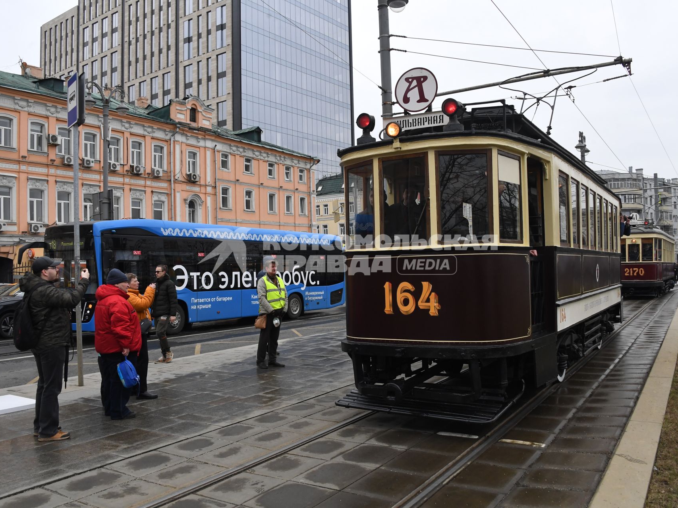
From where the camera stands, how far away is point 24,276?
6131 millimetres

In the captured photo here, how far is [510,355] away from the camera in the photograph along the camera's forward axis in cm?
596

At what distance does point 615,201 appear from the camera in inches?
489

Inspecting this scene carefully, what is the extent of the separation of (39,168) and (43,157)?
0.68 metres

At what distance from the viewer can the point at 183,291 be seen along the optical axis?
56.1ft

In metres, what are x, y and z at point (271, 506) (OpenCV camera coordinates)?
(-0.49, 1.82, 4.31)

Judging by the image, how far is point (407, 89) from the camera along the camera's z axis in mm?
7203

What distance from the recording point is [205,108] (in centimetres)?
4194

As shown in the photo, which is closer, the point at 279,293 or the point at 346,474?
the point at 346,474

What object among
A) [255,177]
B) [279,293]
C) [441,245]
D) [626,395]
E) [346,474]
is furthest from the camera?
[255,177]

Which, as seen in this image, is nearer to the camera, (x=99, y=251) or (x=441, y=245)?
(x=441, y=245)

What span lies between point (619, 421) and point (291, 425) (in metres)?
3.52

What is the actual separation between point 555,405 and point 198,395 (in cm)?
460

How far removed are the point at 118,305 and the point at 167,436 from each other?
1.66 m

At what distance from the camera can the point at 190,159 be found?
40356 mm

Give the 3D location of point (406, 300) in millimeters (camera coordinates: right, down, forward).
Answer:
(700, 482, 6212)

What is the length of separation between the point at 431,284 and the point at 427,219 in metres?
0.68

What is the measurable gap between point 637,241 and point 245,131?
2977cm

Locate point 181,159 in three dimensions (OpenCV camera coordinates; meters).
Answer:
(-10.43, -6.27, 39.61)

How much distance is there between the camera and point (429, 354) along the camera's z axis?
19.6 feet

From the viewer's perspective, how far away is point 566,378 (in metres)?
8.93

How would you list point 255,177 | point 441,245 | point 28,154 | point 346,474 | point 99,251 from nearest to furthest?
point 346,474, point 441,245, point 99,251, point 28,154, point 255,177

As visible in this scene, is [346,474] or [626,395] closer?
[346,474]
